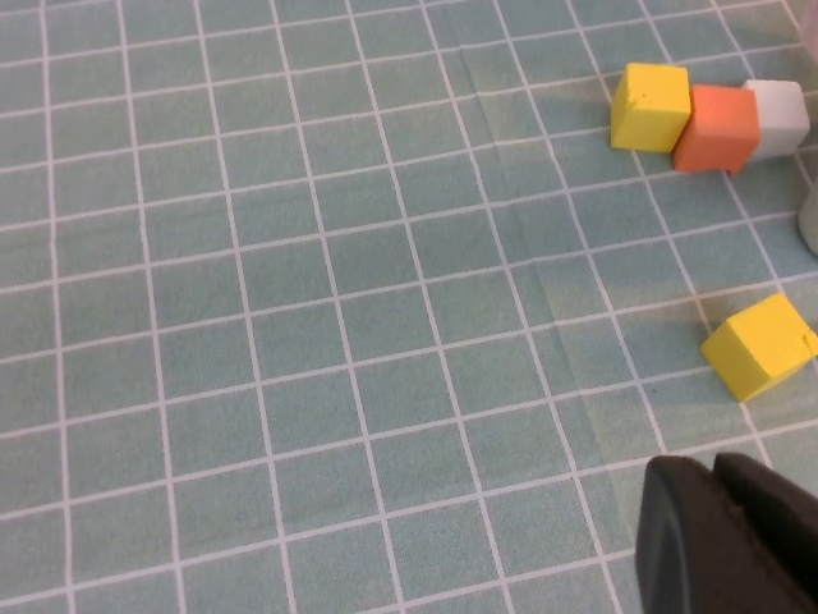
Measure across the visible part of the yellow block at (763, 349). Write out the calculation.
True span ≈ 3.7 cm
Edges: (736, 313), (784, 378)
Apparent span = √((784 − 736)² + (378 − 313)²) = 81 px
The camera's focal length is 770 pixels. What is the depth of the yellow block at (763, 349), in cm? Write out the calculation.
Depth = focal length × true span / apparent span = 770 × 3.7 / 81 = 35.2 cm
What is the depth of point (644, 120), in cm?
44.5
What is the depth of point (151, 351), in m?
0.404
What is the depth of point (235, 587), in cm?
35.5
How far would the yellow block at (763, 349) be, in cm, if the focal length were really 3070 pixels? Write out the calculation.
Depth = focal length × true span / apparent span = 3070 × 3.7 / 81 = 140.2 cm
